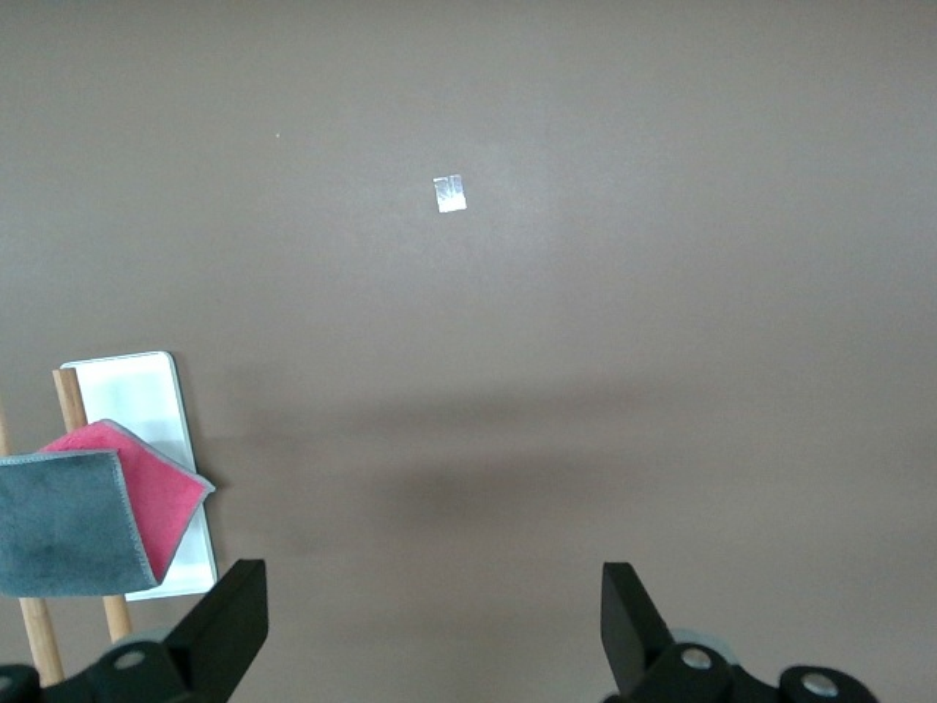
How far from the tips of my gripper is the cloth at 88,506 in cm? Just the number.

39.1

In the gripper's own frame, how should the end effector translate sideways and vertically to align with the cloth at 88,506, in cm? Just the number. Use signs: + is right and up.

[-28.3, -7.4]

